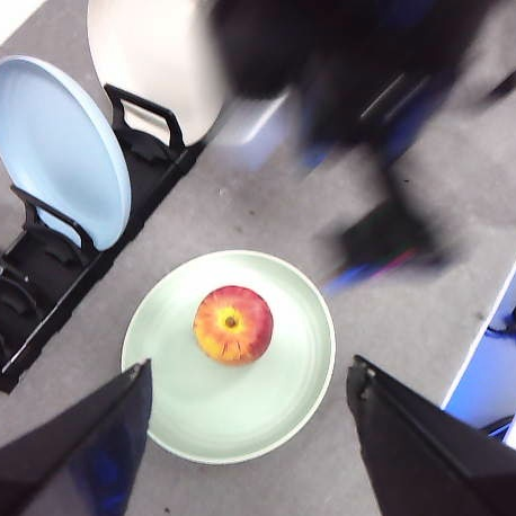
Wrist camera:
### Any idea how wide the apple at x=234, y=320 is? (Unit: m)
~0.071 metres.

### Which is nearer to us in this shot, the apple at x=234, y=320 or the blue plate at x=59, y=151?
The apple.

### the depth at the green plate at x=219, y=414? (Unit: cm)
~46.4 centimetres.

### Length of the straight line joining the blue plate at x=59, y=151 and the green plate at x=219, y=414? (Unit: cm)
~31.7 centimetres.

